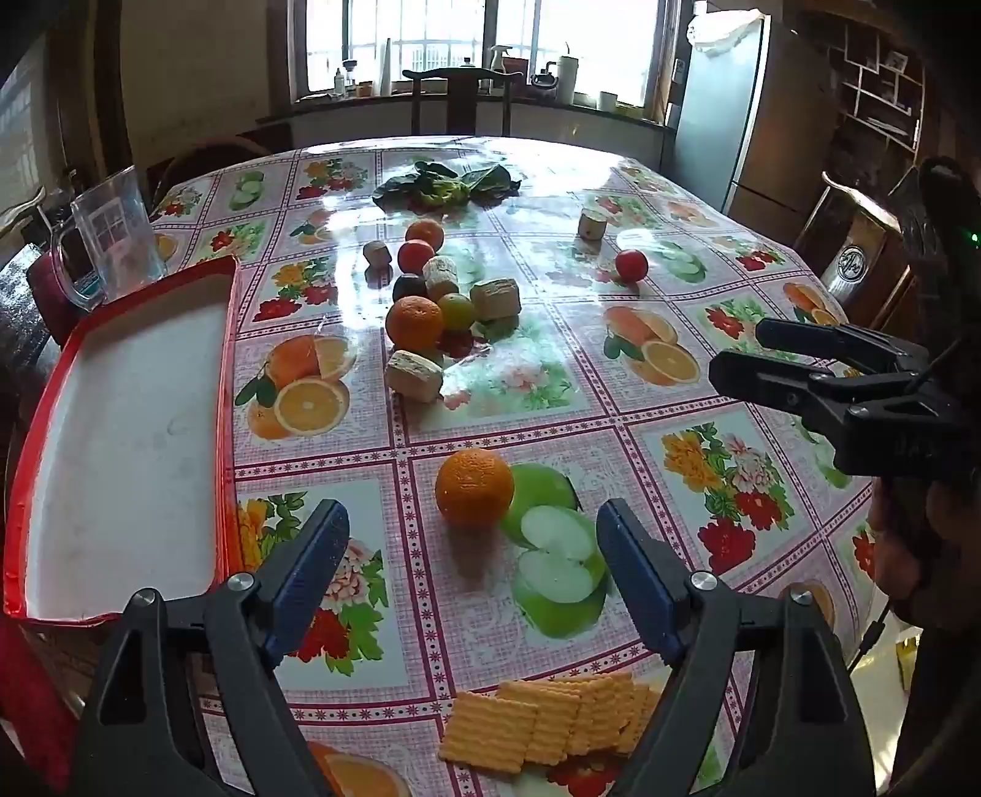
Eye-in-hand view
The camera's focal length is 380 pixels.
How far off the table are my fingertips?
4.4 centimeters
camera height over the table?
16.6 centimeters
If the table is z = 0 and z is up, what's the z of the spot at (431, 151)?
4.2 centimeters
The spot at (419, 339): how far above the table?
1.5 centimeters
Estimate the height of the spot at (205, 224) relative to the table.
1.9 centimeters
